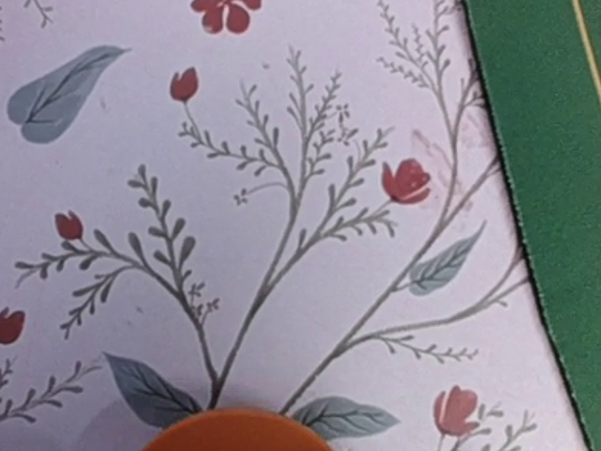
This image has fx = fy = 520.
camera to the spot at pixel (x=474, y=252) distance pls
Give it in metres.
0.115 metres.

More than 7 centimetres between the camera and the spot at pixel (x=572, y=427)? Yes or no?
Yes.

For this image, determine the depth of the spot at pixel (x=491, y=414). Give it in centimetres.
11.1 centimetres.

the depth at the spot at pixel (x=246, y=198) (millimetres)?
113 millimetres.

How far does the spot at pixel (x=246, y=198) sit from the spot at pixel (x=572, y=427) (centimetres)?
9.7 centimetres.

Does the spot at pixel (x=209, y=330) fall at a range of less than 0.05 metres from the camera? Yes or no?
No.

